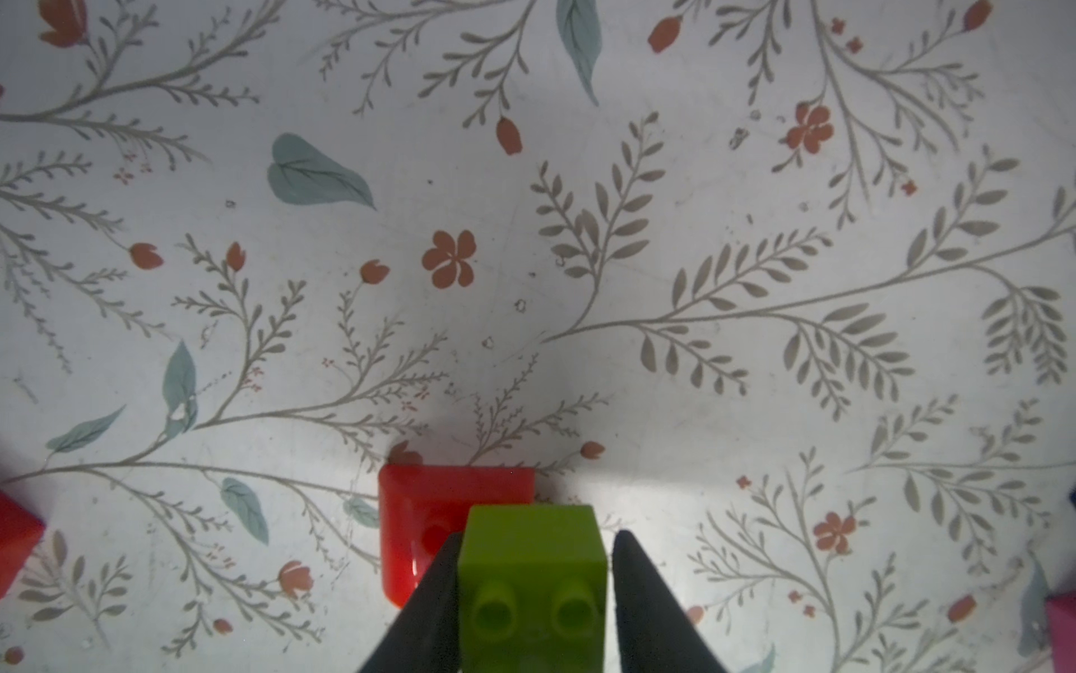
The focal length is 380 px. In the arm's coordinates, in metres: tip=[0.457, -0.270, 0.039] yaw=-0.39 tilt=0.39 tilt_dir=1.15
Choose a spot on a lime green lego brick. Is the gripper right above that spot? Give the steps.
Lime green lego brick: pixel (532, 582)
Where the gripper would land: (537, 549)
Error right in the picture ~ -0.001 m
Error up in the picture ~ 0.007 m (measured parallel to the ground, though from here the point appears below the landing spot)
Picture right, in the arm's axes = (cos(yaw), sin(yaw)) = (cos(-0.39), sin(-0.39)) = (0.925, -0.380)
Picture up, in the arm's axes = (-sin(yaw), cos(yaw)) = (0.380, 0.925)
Move = error right * picture right + error up * picture up = -0.001 * (0.925, -0.380) + 0.007 * (0.380, 0.925) = (0.002, 0.007) m
New position = tip + move = (0.457, -0.270) + (0.002, 0.007) = (0.459, -0.263) m
Distance to move = sqrt(0.002**2 + 0.007**2) = 0.007 m
Lined up (within 0.02 m)? 0.007 < 0.02, so yes
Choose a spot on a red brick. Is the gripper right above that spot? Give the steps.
Red brick: pixel (425, 513)
Where the gripper would land: (537, 549)
Error right in the picture ~ -0.031 m
Error up in the picture ~ 0.004 m
Picture right, in the arm's axes = (cos(yaw), sin(yaw)) = (cos(-0.39), sin(-0.39)) = (0.925, -0.380)
Picture up, in the arm's axes = (-sin(yaw), cos(yaw)) = (0.380, 0.925)
Move = error right * picture right + error up * picture up = -0.031 * (0.925, -0.380) + 0.004 * (0.380, 0.925) = (-0.027, 0.015) m
New position = tip + move = (0.457, -0.270) + (-0.027, 0.015) = (0.430, -0.255) m
Distance to move = sqrt((-0.027)**2 + 0.015**2) = 0.031 m
Lined up (within 0.02 m)? 0.031 >= 0.02, so no
